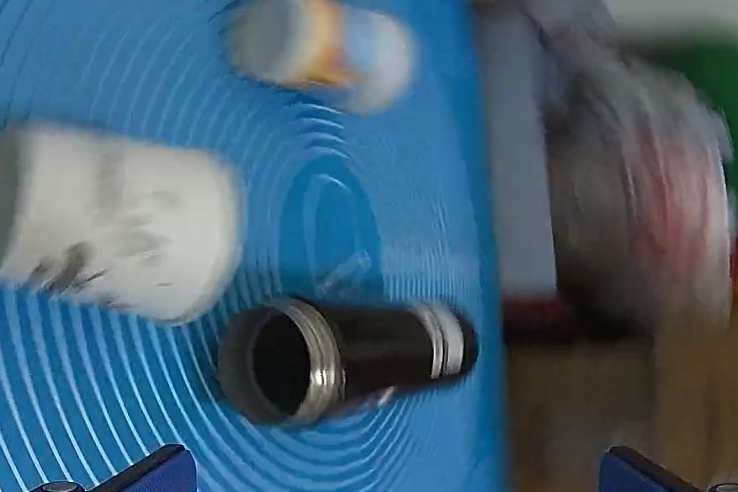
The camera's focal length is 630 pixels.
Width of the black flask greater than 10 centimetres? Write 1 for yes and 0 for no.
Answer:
0
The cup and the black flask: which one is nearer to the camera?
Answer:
The cup
